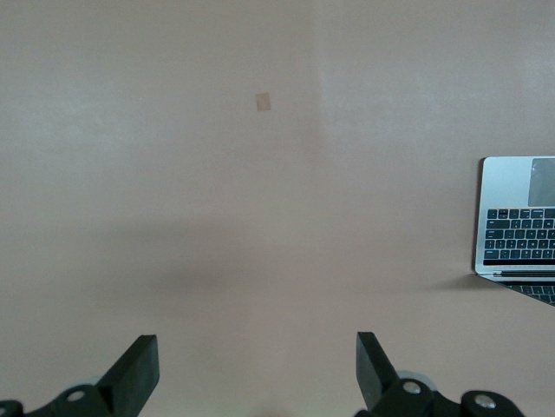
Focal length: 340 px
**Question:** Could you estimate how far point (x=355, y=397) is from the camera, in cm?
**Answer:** 66.0 cm.

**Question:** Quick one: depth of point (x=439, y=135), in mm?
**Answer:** 568 mm.

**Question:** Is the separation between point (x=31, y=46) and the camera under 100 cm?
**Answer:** Yes.

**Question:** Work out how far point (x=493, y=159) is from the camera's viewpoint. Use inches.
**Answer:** 22.5 in.

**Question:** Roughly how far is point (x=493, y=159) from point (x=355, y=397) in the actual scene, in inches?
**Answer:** 20.2 in.

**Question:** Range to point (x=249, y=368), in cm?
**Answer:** 65.3 cm.

